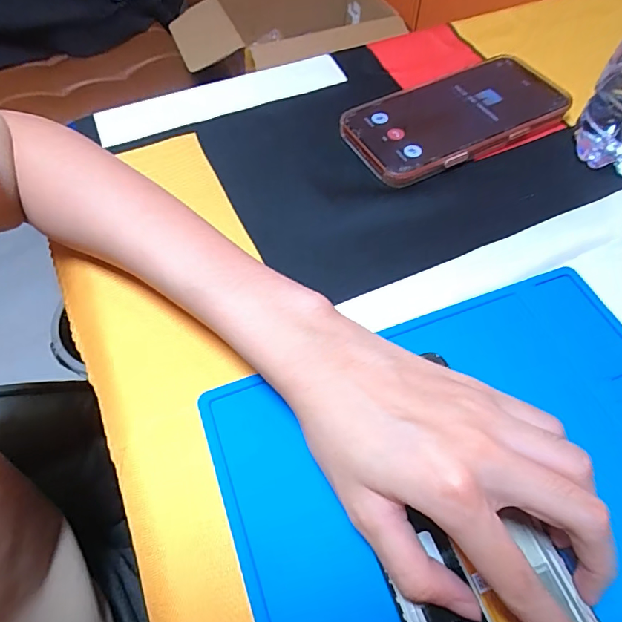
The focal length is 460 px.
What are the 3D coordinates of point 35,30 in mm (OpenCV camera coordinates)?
(-582, -592, 968)

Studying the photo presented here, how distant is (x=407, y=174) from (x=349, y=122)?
0.223ft

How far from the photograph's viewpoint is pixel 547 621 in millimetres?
160

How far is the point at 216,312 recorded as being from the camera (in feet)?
0.690

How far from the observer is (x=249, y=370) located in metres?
0.240

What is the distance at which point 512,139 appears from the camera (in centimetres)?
33.6

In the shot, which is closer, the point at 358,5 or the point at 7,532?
the point at 7,532

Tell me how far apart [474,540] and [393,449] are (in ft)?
0.131

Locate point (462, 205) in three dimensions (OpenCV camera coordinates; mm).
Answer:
(102, -70, 307)

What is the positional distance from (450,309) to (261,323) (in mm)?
115

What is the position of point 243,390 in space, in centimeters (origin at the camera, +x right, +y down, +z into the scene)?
(-3.5, 4.1, 23.6)

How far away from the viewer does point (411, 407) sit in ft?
0.599

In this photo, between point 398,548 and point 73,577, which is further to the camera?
point 73,577

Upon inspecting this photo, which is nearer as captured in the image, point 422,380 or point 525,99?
point 422,380

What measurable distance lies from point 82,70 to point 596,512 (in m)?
1.243

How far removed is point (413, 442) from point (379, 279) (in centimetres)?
12.3

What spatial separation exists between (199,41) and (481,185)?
857 mm

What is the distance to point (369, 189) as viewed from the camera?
31.6 cm

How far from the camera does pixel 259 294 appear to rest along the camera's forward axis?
0.214 meters

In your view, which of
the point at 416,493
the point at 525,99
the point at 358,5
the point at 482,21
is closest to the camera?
the point at 416,493

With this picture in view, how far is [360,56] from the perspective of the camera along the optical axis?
0.406m

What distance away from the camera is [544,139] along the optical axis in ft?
1.138

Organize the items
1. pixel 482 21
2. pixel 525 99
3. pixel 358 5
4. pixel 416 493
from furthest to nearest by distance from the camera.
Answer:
pixel 358 5 > pixel 482 21 > pixel 525 99 > pixel 416 493
